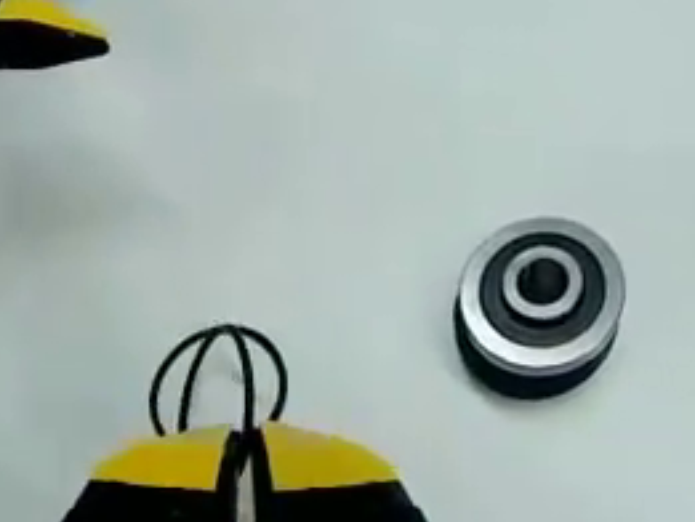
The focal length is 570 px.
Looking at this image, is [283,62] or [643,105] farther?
[283,62]

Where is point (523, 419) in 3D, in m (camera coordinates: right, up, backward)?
(0.044, -0.040, -0.132)

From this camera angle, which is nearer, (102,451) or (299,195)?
(102,451)

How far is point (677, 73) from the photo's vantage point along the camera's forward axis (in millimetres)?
175

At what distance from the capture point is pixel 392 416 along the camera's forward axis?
0.142 meters

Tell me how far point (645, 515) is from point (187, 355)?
0.137 metres

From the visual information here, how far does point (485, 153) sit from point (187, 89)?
0.495ft

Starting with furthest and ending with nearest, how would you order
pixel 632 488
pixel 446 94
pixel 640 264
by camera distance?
pixel 446 94 > pixel 640 264 > pixel 632 488

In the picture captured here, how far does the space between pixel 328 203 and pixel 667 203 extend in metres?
0.110

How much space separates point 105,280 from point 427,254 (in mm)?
117

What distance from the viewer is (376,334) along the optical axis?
157 millimetres

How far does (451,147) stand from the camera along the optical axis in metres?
0.188

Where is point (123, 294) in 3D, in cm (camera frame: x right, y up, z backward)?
(-7.8, -1.3, -18.9)

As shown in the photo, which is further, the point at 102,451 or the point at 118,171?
the point at 118,171

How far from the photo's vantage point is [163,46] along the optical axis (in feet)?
0.951

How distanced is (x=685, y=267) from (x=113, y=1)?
40.2 cm

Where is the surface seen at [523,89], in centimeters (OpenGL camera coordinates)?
(6.6, 5.9, -19.3)

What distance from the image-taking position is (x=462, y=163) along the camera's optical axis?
18.2 cm

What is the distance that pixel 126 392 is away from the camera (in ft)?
0.542

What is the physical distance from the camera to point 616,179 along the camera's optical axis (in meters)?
0.161

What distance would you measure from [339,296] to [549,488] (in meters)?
0.082

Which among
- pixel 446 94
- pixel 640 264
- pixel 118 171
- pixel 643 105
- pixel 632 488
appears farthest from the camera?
pixel 118 171

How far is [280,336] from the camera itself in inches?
6.45
